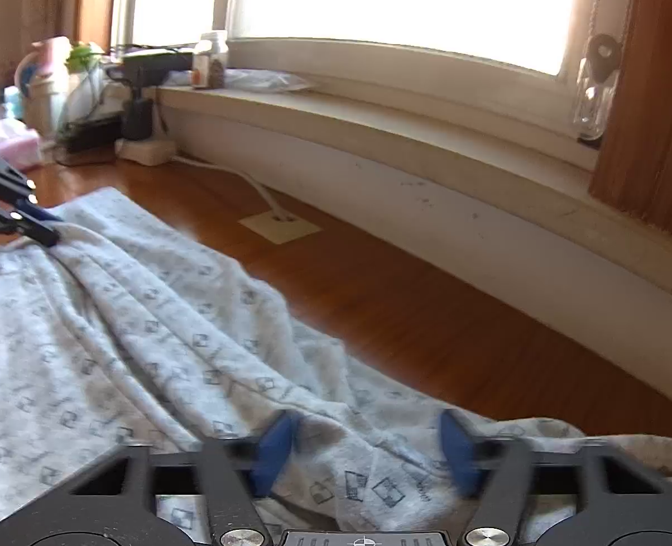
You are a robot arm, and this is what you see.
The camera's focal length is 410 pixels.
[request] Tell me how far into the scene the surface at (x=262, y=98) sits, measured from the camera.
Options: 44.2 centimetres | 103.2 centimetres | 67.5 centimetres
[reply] 44.2 centimetres
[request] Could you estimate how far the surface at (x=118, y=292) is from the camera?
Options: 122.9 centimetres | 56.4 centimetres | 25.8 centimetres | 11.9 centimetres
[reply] 25.8 centimetres
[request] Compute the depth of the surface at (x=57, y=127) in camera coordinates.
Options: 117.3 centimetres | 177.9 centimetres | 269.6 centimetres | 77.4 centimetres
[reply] 77.4 centimetres
